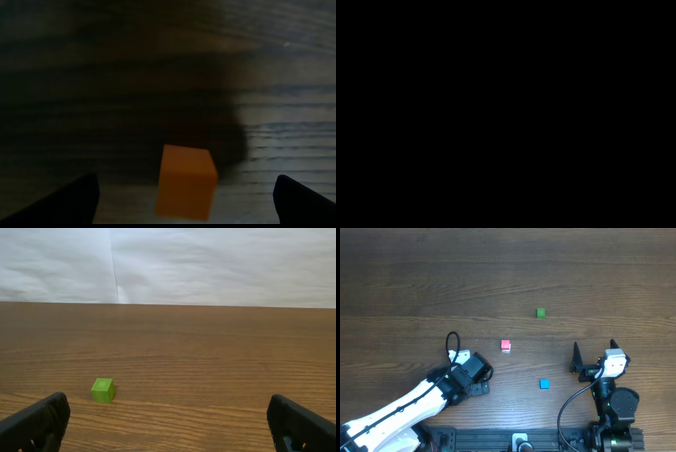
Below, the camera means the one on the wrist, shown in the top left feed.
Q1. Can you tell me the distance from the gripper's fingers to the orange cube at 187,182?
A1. 0.9 cm

